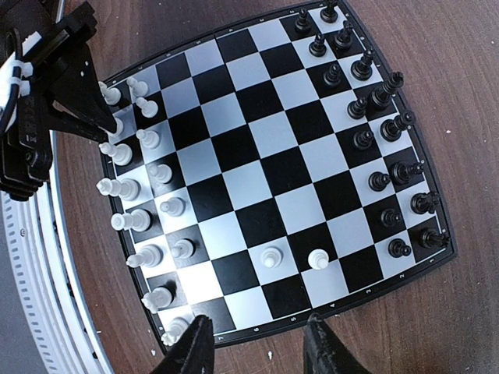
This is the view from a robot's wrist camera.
Prompt: Please say if the board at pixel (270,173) is on the left or right of the tool.
Response: right

Prompt: Please say if the white pawn at pixel (150,108) is on the left or right of the tool.
Response: left

Prompt: Would a 0.3m advance of the TCP along its approach vector fall short of the board? Reply YES or NO.
Response: NO.

Prompt: What is the forward (approach-axis) distance from the jaw tips to the white pawn at pixel (150,108) (m)? Roughly is fine. Digits only.
Response: 0.16

